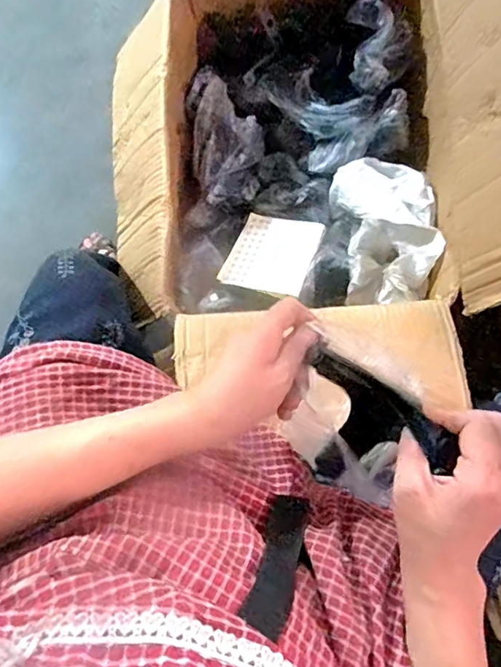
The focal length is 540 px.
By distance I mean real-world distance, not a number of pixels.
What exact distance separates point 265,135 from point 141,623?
2.444ft

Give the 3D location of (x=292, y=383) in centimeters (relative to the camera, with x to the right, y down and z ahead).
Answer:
(3.3, 4.1, 43.1)

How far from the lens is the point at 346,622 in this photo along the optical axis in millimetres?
380

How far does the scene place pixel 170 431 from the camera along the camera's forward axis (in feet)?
1.307

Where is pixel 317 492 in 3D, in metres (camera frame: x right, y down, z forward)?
(0.060, 0.143, 0.477)

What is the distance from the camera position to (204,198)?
32.37 inches

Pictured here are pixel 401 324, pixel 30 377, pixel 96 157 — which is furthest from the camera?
pixel 96 157

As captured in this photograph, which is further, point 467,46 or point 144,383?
point 467,46

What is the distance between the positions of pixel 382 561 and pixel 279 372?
16.6cm

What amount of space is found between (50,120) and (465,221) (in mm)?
992

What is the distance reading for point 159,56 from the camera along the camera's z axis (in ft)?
2.370

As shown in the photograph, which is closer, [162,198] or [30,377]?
[30,377]

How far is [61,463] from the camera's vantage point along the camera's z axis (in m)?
0.371

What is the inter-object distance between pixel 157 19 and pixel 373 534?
70.4 cm

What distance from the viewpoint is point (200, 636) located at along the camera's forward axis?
26.0 cm

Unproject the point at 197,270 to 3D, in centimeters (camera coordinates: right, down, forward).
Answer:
(-7.6, -8.8, 76.2)

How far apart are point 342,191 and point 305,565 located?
1.841 ft

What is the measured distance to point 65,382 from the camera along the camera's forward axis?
0.481 m

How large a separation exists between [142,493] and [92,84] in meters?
1.113

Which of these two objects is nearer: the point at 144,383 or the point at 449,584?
the point at 449,584

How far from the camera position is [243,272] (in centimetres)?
75.0

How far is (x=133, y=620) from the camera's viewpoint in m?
0.263

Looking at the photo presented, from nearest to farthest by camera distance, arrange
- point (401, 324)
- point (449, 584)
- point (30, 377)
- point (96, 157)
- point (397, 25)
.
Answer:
1. point (449, 584)
2. point (30, 377)
3. point (401, 324)
4. point (397, 25)
5. point (96, 157)
